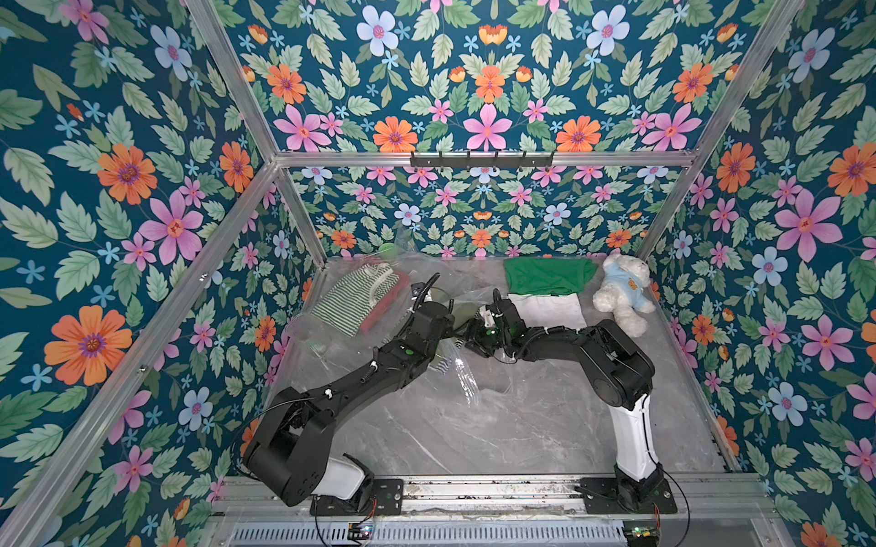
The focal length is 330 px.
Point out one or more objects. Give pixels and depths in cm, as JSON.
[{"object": "green white striped garment", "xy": [342, 306], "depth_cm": 104.0}, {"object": "red garment", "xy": [366, 320], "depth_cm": 101.3}]
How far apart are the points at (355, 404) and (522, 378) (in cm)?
55.3
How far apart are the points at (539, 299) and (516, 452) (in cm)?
46.6
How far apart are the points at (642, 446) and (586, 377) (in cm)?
17.0
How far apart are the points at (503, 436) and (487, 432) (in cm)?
4.1
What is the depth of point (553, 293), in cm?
110.3
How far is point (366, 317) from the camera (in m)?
1.00
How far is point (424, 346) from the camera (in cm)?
65.9
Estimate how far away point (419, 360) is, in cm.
64.1
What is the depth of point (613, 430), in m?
0.64
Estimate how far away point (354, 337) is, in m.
0.99
